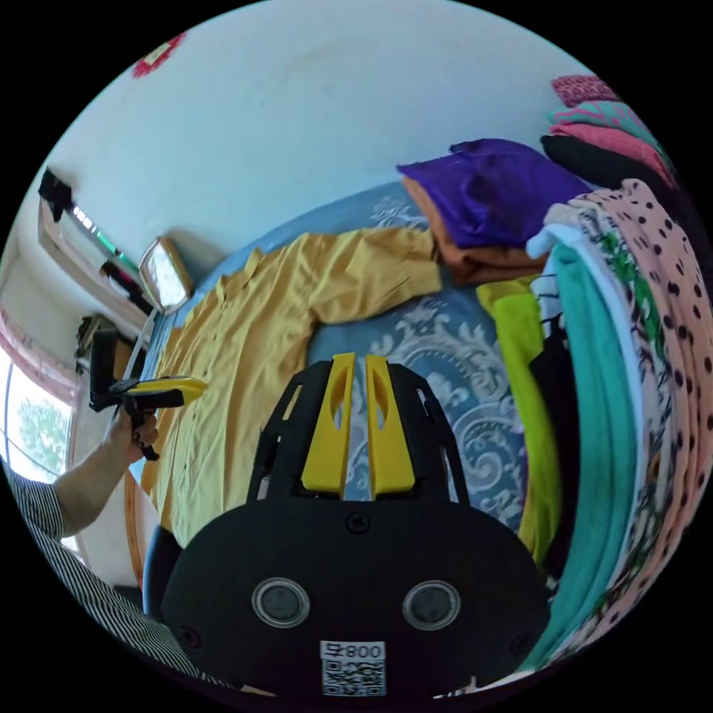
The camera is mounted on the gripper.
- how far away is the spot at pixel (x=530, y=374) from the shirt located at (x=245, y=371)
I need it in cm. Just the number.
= 39.9
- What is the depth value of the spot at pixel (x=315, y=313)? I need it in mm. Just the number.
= 315
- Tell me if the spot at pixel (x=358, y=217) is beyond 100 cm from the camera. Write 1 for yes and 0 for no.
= 0
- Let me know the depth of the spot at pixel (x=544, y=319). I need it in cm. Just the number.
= 14.2
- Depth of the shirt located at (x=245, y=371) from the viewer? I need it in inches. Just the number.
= 13.4
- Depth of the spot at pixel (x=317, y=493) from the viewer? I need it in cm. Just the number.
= 5.8
